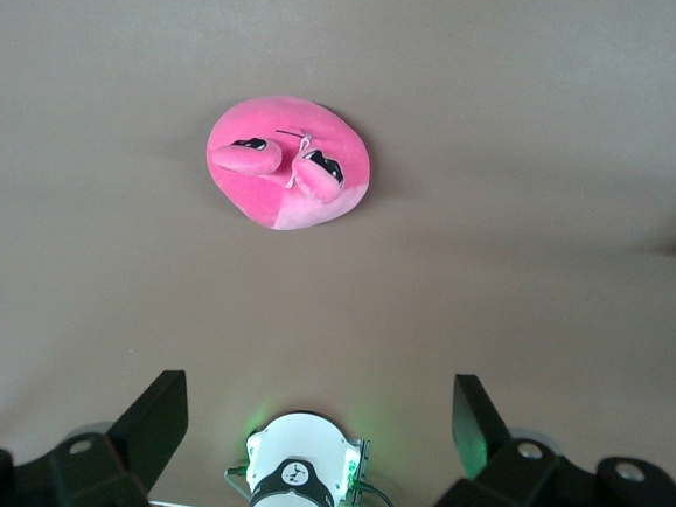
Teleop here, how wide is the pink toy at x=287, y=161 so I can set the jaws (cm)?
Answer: 16.4 cm
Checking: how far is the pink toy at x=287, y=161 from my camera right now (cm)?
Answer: 44.0 cm
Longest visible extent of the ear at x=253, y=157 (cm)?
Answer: 6.3 cm
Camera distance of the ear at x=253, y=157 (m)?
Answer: 0.404 m
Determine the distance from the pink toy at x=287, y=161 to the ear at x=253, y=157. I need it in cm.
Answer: 4.4 cm
